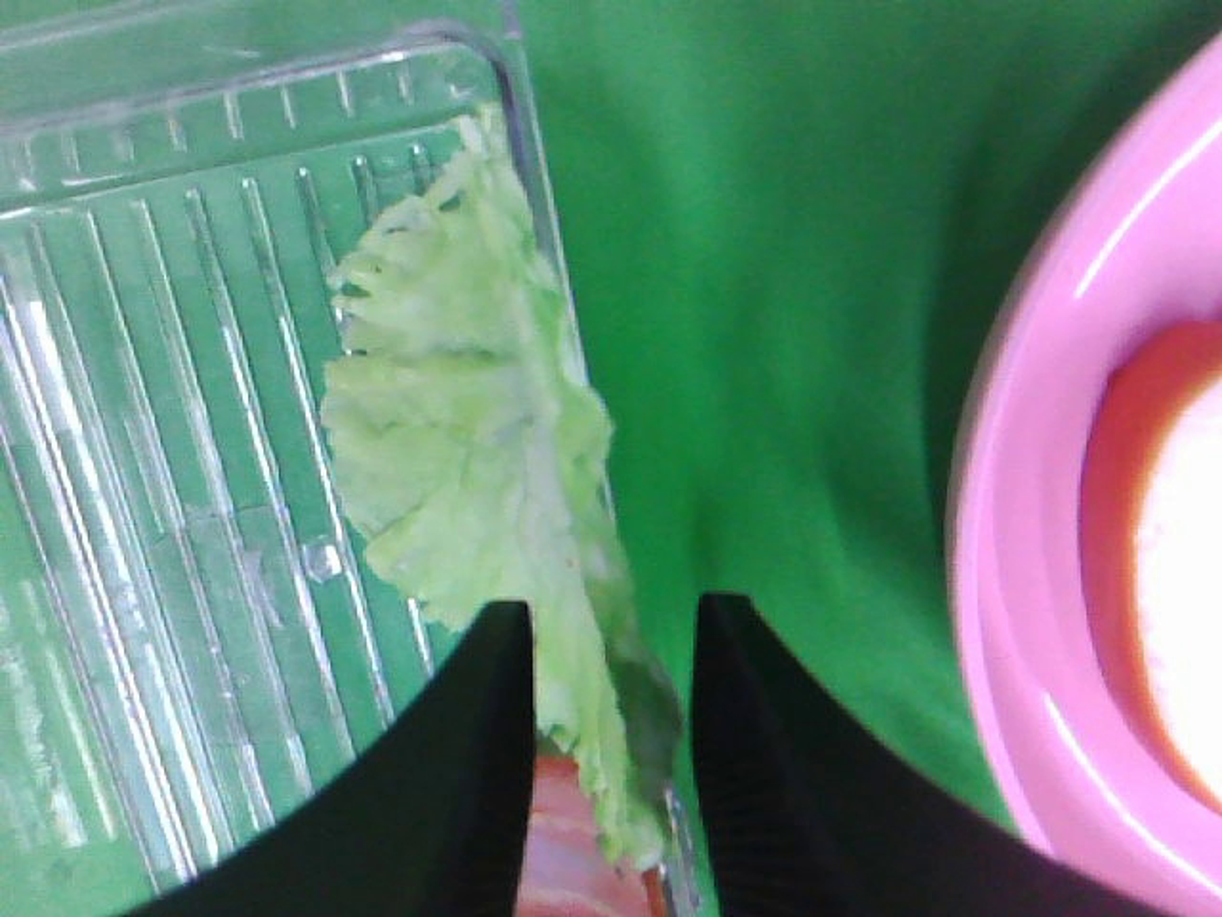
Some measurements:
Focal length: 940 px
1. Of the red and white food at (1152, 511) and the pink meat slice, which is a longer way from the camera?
The pink meat slice.
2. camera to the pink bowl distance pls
6.2 inches.
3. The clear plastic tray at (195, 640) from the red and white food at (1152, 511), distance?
7.3 inches.
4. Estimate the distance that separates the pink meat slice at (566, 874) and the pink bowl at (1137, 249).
6.4 inches.
